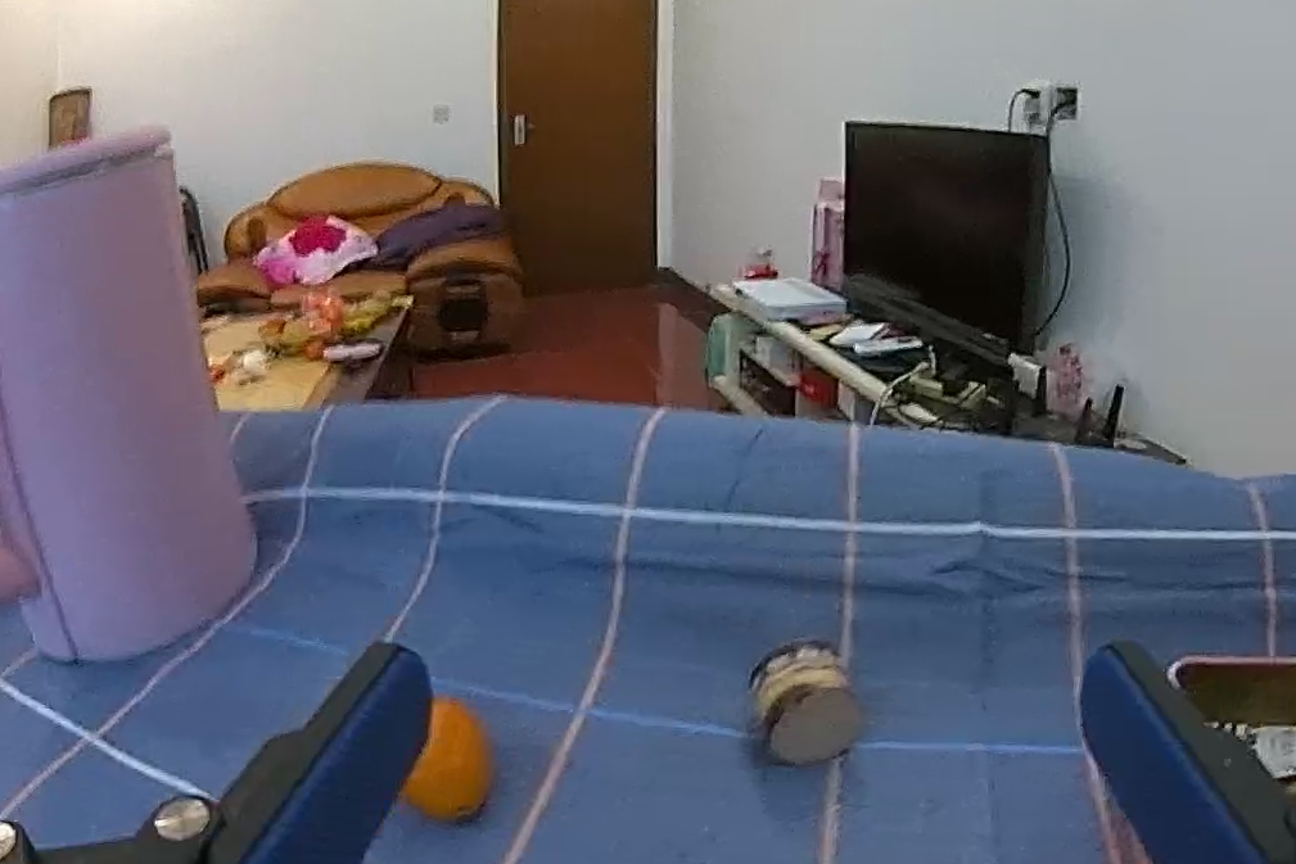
[request] Compute the depth of the tall pink kettle @ 93,408 in camera coordinates. (Unit: millimetres) Answer in JSON.
[reply] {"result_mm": 232}
[request] how wide the small jar @ 802,701 is in millimetres? Answer in JSON.
[reply] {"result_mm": 34}
[request] From where this photo was taken, how far away is the small jar @ 802,701 in millimetres? Answer in JSON.
[reply] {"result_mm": 235}
